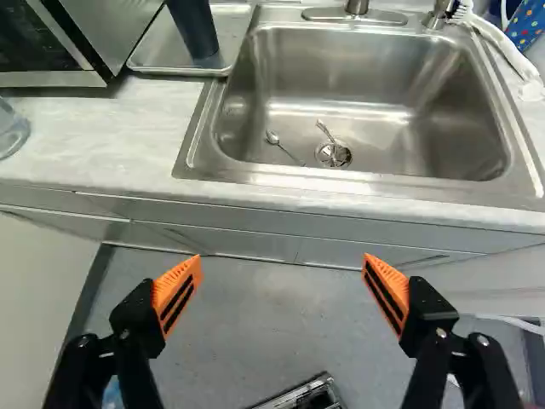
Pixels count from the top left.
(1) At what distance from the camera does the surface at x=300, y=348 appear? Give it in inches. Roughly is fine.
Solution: 38
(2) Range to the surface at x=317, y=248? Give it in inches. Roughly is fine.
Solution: 24
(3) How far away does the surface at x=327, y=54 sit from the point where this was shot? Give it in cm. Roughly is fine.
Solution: 52
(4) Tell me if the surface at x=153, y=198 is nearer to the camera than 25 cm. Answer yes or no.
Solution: no
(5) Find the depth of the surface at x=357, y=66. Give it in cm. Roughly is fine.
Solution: 53
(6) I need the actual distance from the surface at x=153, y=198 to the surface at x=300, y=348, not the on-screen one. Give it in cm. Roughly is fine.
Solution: 96
